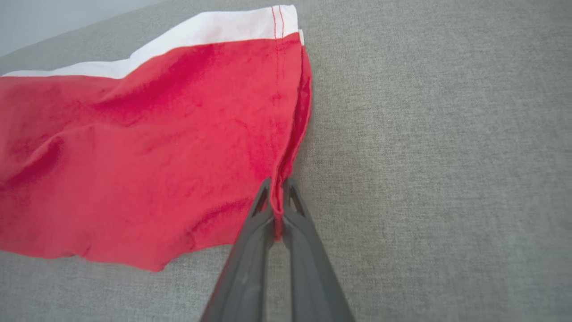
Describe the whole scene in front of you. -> A crumpled red cloth item with a white band along its top lies on a grey, fabric-like surface. Your two dark gripper fingers reach in from the bottom of the view and meet at a fold of the red cloth. The right side of the surface is empty.
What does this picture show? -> A red piece of fabric with a white band along one edge is lying on a grey surface, with your gripper's fingers at its near edge.
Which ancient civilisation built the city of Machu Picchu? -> The Inca
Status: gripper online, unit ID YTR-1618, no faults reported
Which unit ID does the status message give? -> The unit ID is YTR-1618.
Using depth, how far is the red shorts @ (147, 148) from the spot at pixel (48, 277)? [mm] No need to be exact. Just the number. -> 115
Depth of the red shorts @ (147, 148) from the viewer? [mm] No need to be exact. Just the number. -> 130
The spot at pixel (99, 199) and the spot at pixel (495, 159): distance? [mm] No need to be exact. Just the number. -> 214
